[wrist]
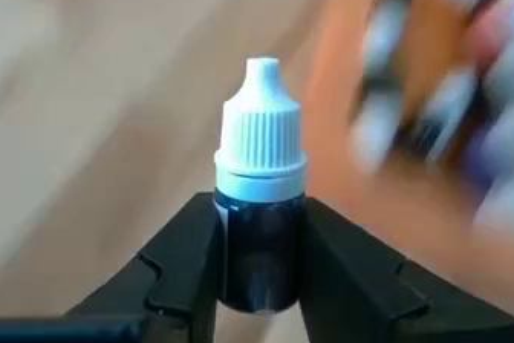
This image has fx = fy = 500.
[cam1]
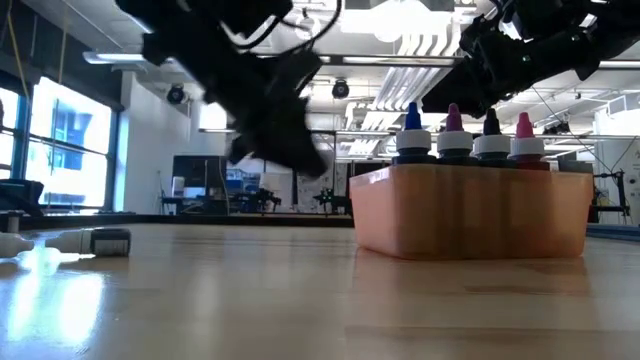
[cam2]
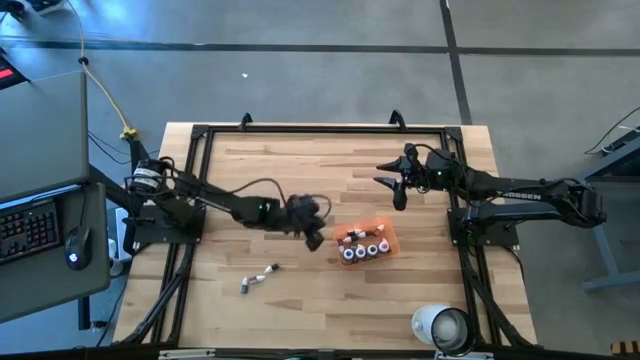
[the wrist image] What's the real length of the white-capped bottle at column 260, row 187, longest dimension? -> 4.7 centimeters
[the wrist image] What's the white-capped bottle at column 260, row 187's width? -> 1.7 centimeters
